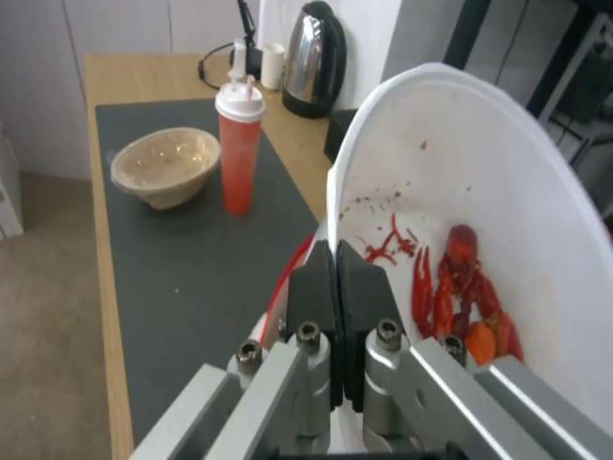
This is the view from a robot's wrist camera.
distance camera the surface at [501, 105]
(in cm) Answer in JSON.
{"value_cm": 20.0}
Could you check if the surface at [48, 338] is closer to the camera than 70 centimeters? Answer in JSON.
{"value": false}
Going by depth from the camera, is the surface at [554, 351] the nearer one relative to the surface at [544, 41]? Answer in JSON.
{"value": true}
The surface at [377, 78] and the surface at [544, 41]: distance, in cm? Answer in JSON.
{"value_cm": 59.0}
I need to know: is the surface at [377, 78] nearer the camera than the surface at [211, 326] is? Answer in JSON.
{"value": false}
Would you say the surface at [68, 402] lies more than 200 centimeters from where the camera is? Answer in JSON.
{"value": false}
